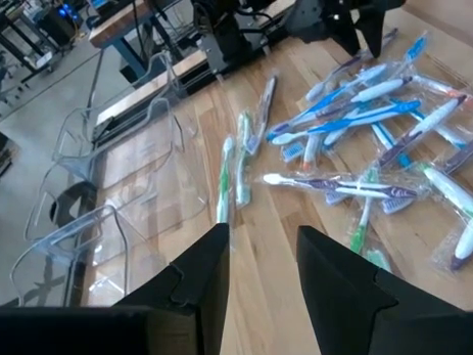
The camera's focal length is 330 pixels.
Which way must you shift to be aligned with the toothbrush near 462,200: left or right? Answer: right
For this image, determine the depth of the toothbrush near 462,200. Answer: roughly 0.292 m
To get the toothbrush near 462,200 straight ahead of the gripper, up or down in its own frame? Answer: down
